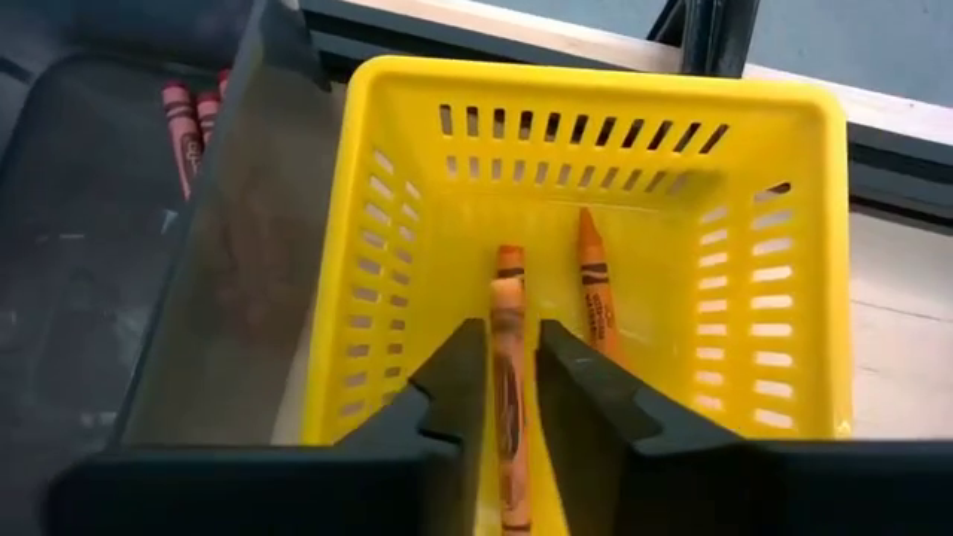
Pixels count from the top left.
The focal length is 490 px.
Were the photo reflected across its horizontal midline, where would the yellow bin at (745, 298) end up, right or left?
Answer: right
Hooking the yellow bin at (745, 298) and towing it leftward across the picture would take it which way, away from the centre or toward the centre?
Answer: toward the centre
